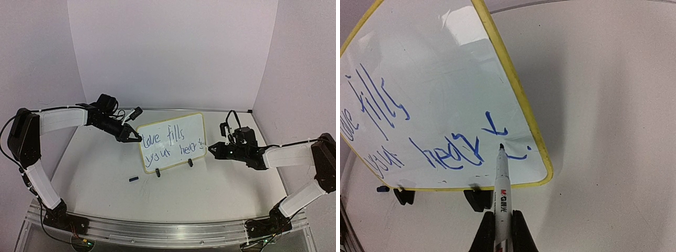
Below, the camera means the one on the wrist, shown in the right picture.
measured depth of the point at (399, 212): 273 mm
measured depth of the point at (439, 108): 143 mm
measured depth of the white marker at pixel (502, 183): 107 mm
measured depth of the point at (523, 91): 121 mm
